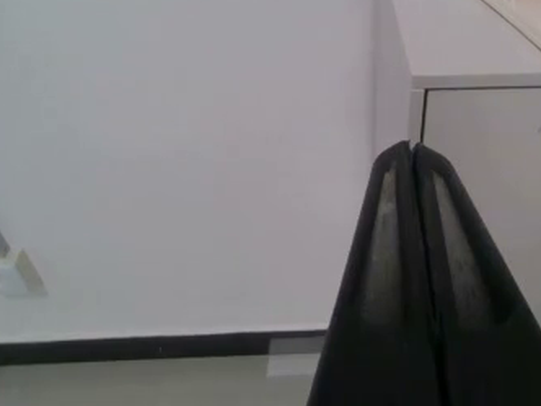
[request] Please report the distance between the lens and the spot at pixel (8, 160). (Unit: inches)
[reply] 31.6 in.
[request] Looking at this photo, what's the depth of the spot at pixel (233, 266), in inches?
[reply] 36.6 in.
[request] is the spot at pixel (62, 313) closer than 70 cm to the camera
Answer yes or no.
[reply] No.
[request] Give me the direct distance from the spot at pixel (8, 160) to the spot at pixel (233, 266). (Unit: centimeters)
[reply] 36.2 cm.
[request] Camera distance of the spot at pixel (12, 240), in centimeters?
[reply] 91.2 cm.
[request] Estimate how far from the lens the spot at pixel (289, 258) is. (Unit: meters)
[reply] 0.910 m.
